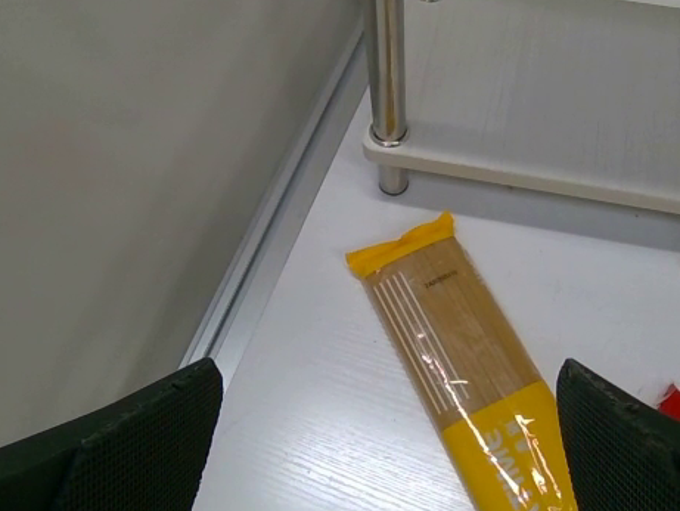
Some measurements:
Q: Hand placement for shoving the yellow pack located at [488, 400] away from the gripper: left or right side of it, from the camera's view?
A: left
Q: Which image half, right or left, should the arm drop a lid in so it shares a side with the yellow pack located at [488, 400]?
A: right
